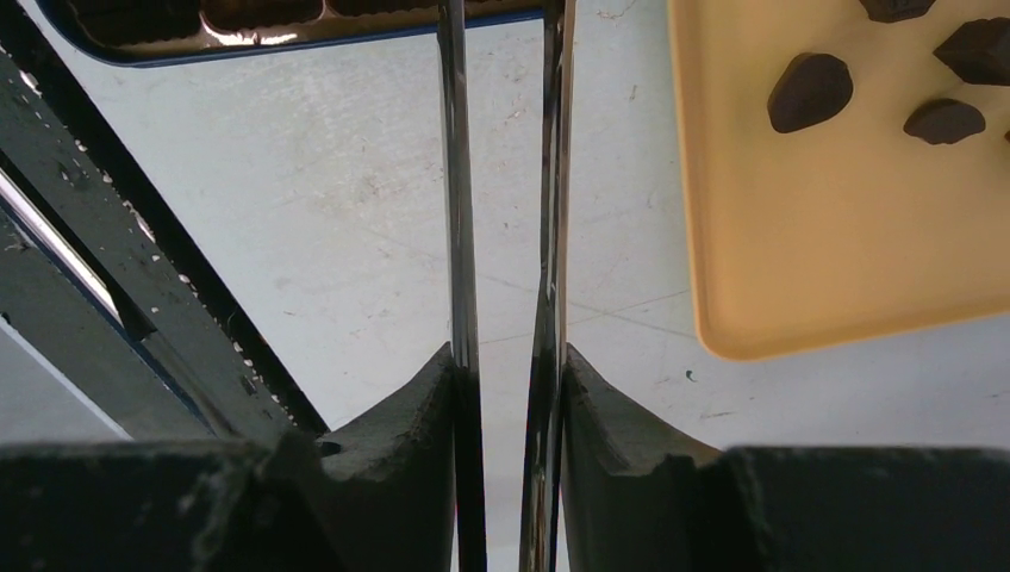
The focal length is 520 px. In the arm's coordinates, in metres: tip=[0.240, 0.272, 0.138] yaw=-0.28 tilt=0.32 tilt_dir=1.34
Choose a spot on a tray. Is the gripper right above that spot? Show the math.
Tray: pixel (850, 217)
Spot straight below the gripper: (512, 182)
Error right in the picture ≈ 0.178 m
Error up in the picture ≈ -0.019 m
Picture right, in the arm's axes = (cos(yaw), sin(yaw)) = (cos(-0.28), sin(-0.28)) = (0.961, -0.276)
Picture up, in the arm's axes = (-sin(yaw), cos(yaw)) = (0.276, 0.961)
Move = error right × picture right + error up × picture up = 0.178 × (0.961, -0.276) + (-0.019) × (0.276, 0.961) = (0.166, -0.067) m
Target = tip + move = (0.240, 0.272) + (0.166, -0.067) = (0.406, 0.205) m
Distance to move = √(0.166² + (-0.067)²) = 0.179 m
Lined up (within 0.02 m)? 0.179 ≥ 0.02, so no
